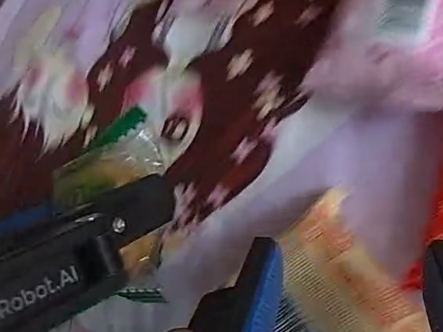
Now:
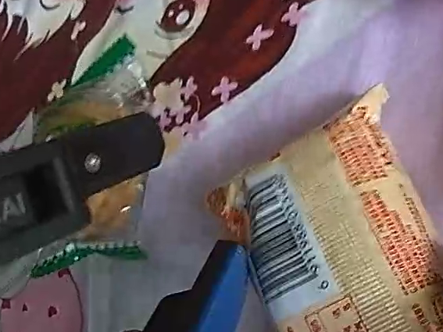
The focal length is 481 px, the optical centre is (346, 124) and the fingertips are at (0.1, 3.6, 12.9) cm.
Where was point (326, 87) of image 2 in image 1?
[299, 193]
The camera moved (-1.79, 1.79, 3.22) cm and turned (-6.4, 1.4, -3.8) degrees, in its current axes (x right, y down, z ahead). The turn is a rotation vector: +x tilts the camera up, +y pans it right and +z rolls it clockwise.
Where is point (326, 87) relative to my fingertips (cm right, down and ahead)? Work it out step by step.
Match in image 1: (299, 193)
Lens distortion: small
With the camera's turn undone = (299, 193) rotated by (6.4, -1.4, 3.8) degrees = (285, 135)
Parallax in y = 135 - 87 = 48 px
Pixels from centre = 135 - 124 = 11 px
Depth = (focal length · move down - pixels from centre · move ahead) / parallax = (481 · 1.79 - 11 · 3.22) / 48 = (860.99 - 35.42) / 48 = 825.57 / 48 = 17.2 cm
Right of the camera = (x - centre x) · depth / focal length = (326 - 346) · 17.2 / 481 = -0.7 cm
Down from the camera = (y - centre y) · depth / focal length = (87 - 124) · 17.2 / 481 = -1.3 cm
Offset = (right, down, depth) - fingertips = (-0.7, -1.3, 17.2) - (0.1, 3.6, 12.9) = (-0.8, -4.9, 4.3) cm
Between the fingers? no
